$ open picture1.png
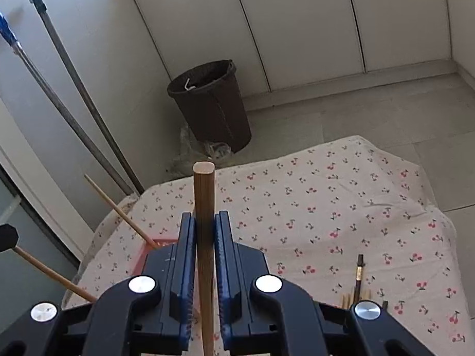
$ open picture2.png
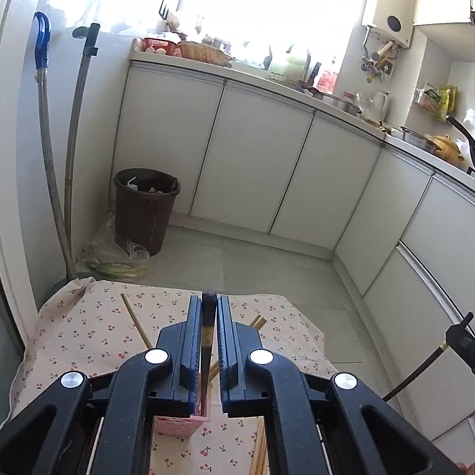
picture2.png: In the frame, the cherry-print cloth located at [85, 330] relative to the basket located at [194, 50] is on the left.
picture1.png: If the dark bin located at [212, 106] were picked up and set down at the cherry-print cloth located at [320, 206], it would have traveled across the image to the right.
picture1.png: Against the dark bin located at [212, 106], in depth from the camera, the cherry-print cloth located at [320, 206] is closer.
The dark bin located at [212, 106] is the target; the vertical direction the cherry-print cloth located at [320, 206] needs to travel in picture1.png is up.
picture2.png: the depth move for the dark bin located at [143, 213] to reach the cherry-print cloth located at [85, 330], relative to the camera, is closer
